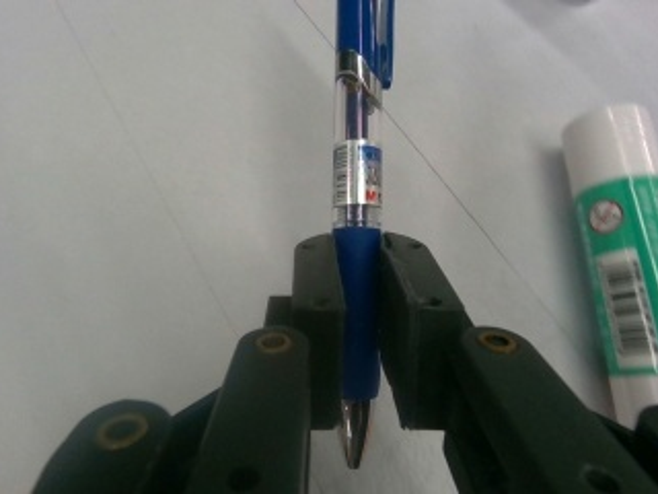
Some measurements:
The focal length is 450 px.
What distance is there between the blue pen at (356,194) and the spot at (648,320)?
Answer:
Approximately 93 millimeters.
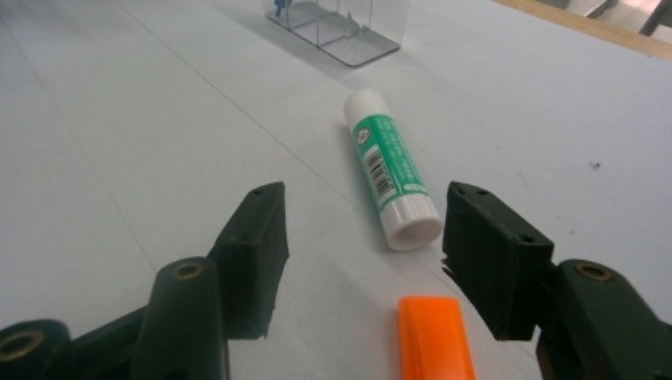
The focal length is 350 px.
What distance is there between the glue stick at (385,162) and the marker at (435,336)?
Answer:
Approximately 79 millimeters.
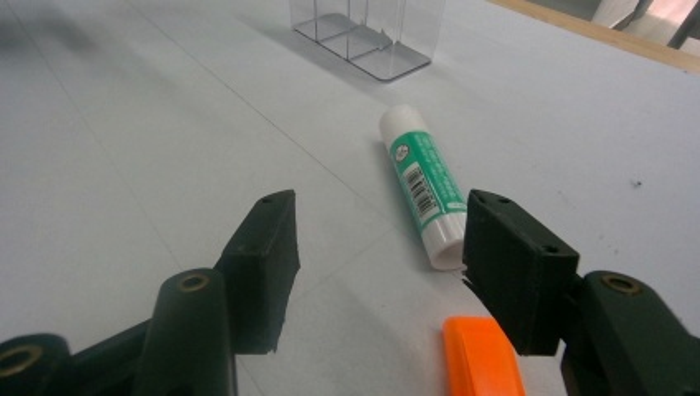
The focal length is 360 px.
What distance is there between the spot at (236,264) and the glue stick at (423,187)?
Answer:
Approximately 116 millimeters.
